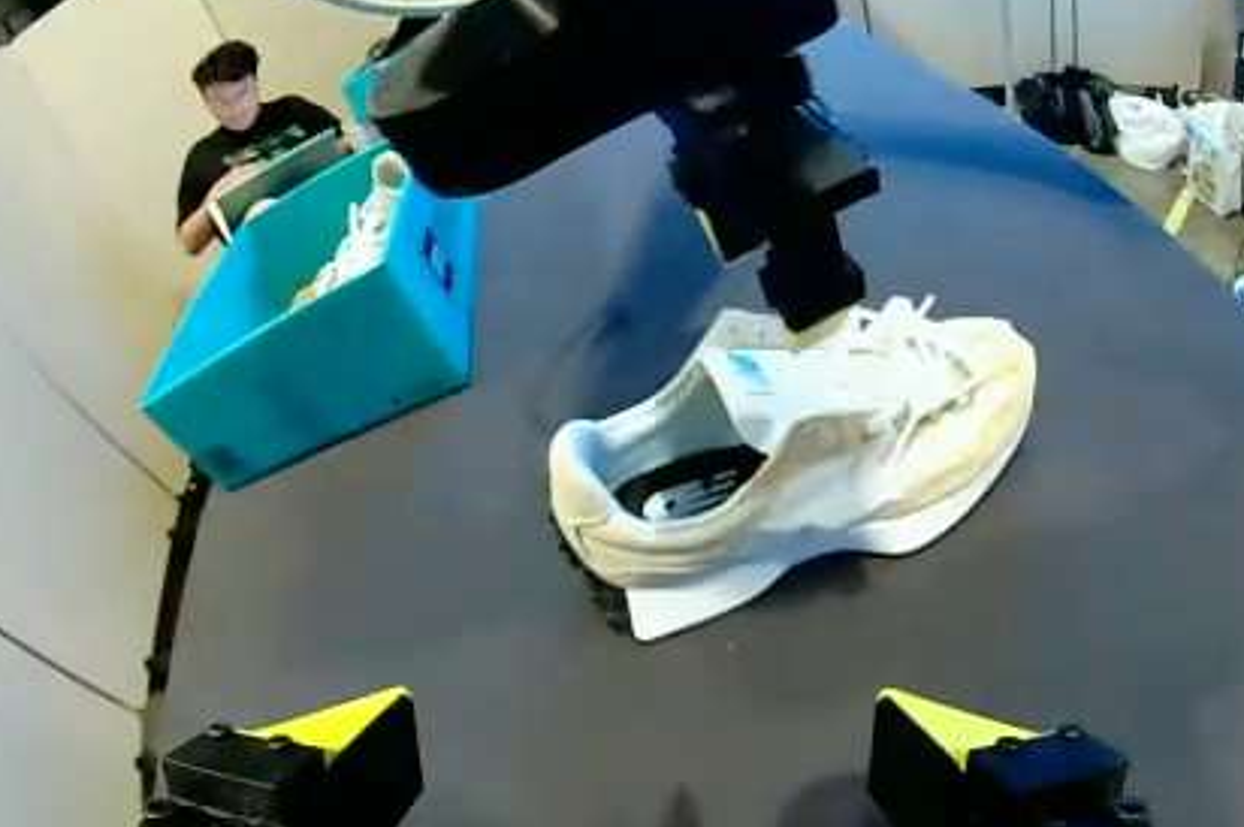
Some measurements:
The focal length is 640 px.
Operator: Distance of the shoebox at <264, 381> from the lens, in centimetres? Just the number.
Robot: 47.1
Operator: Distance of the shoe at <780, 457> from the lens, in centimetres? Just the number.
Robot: 27.2
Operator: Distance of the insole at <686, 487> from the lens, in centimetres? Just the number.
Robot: 34.5
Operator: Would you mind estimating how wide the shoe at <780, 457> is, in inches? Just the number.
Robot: 4.9
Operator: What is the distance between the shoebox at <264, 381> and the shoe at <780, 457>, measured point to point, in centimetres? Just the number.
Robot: 43.8
